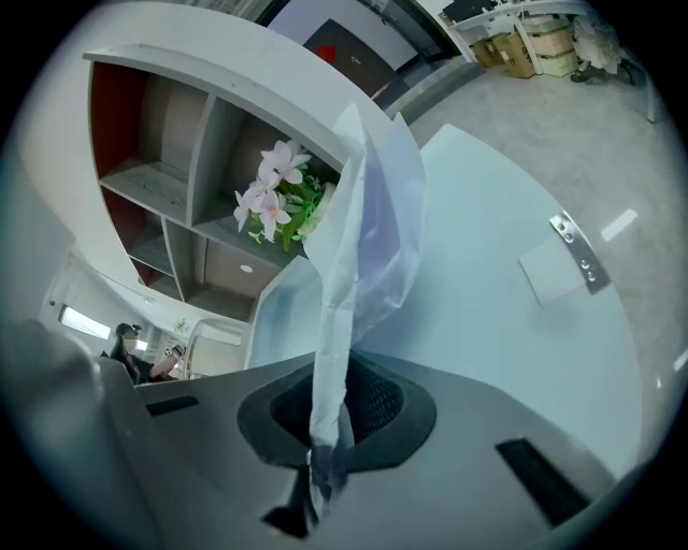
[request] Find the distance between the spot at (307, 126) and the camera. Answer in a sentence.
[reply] Along the camera's viewing axis, the spot at (307, 126) is 16.7 cm out.
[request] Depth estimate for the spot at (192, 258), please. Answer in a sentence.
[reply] The estimated depth of the spot at (192, 258) from the camera is 49.7 cm.
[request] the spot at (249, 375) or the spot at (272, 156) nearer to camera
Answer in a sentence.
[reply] Of the two, the spot at (249, 375) and the spot at (272, 156), the one nearest the camera is the spot at (249, 375).
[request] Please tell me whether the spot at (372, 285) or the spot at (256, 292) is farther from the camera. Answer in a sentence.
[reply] In terms of distance to the camera, between the spot at (372, 285) and the spot at (256, 292) the larger belongs to the spot at (256, 292).
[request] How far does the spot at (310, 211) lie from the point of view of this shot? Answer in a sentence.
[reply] The spot at (310, 211) has a depth from the camera of 22.2 cm.
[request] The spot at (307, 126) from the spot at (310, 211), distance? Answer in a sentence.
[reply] The distance separating the spot at (307, 126) and the spot at (310, 211) is roughly 11.7 cm.
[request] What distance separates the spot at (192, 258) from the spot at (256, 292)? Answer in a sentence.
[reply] The real-world distance between the spot at (192, 258) and the spot at (256, 292) is approximately 33.7 cm.
